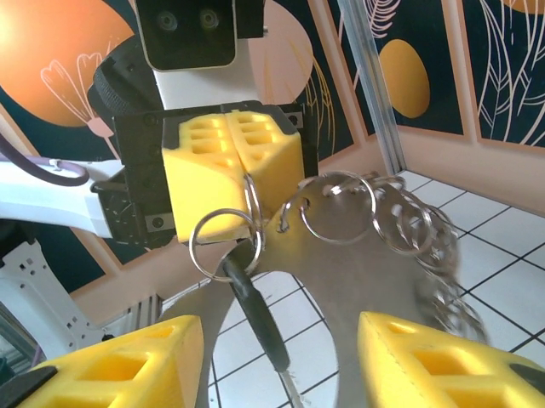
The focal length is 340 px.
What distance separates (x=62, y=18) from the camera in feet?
2.040

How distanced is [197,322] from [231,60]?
0.123 metres

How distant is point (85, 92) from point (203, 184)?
2.305 ft

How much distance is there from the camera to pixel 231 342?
1.974 feet

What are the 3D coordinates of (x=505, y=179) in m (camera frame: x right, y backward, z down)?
(0.435, -0.622, -0.052)

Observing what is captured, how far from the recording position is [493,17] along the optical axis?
49.7 cm

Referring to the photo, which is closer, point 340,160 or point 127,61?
point 127,61

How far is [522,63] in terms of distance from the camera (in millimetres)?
492

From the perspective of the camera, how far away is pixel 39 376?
6.1cm

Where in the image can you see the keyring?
(399, 248)

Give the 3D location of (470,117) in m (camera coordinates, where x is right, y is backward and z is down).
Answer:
(0.373, -0.628, -0.169)

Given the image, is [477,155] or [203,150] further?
[477,155]

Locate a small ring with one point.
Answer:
[223, 246]

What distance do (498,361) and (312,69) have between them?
0.812 m

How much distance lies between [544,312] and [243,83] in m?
0.481

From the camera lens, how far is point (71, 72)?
2.144 ft

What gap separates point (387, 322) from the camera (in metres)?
0.082

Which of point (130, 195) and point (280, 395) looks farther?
point (280, 395)

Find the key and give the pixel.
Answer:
[255, 310]

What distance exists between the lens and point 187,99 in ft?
0.556
